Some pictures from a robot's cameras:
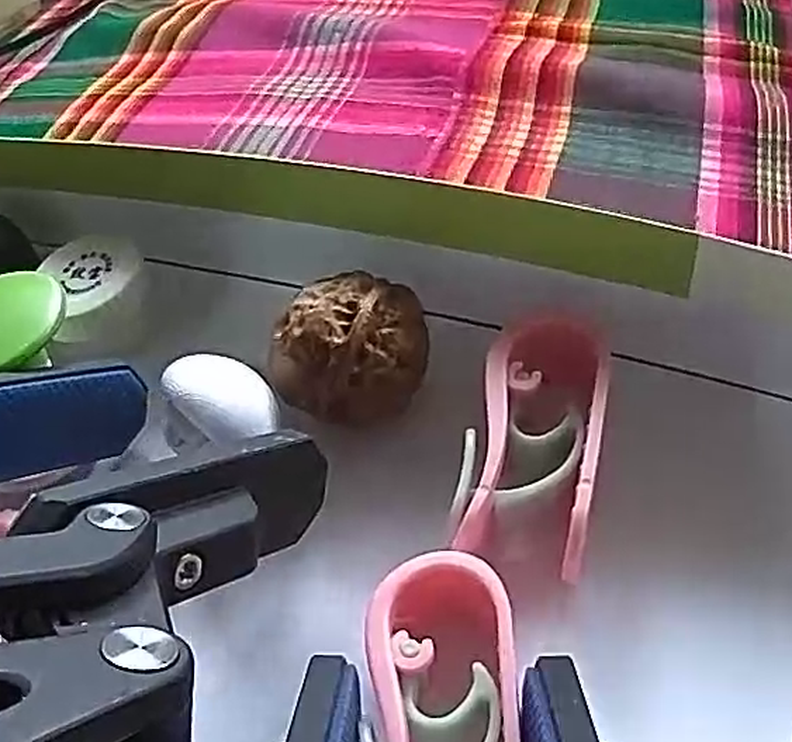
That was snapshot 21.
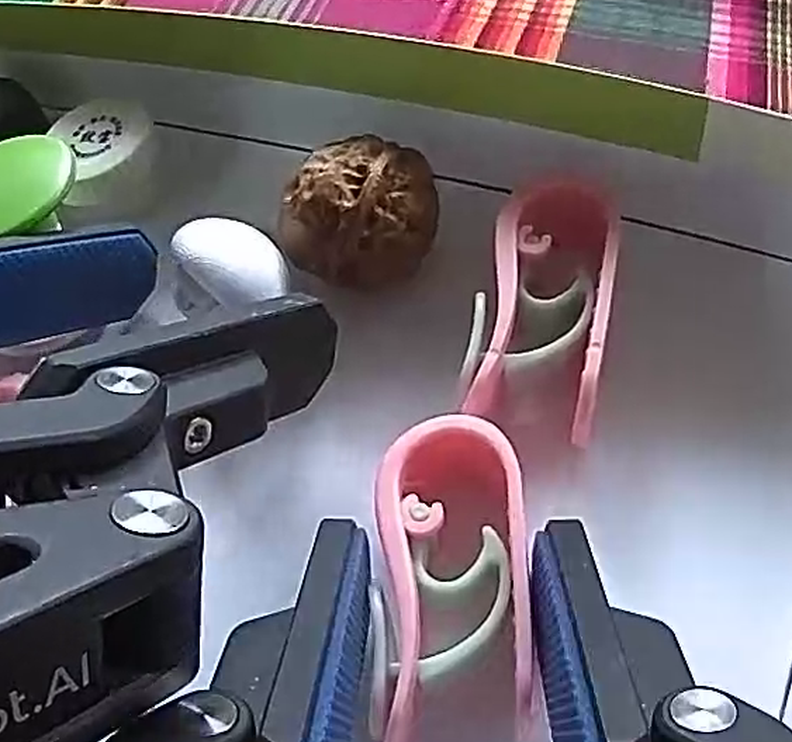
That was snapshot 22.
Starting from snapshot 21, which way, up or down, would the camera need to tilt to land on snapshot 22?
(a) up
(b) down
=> b
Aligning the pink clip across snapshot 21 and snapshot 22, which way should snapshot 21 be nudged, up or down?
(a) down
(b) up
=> b
